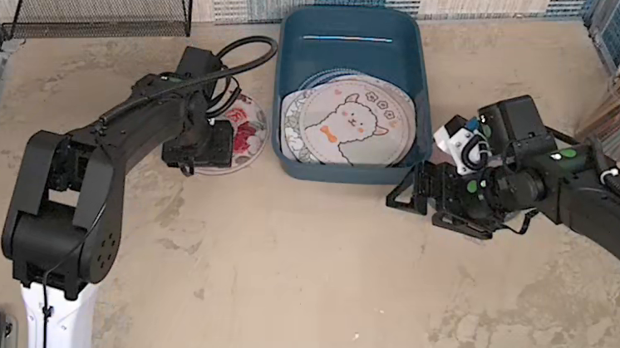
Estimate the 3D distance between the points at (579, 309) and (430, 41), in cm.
53.4
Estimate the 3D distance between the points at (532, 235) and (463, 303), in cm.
19.5
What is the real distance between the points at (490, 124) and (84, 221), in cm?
46.4
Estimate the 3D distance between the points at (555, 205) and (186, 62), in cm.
48.9
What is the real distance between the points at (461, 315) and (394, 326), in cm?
9.7
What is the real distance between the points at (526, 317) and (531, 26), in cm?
60.3
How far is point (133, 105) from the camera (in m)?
0.685
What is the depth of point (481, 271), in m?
0.919
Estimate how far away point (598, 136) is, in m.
1.000
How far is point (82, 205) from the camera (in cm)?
56.7
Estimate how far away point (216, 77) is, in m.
0.895
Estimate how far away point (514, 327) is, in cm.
86.9
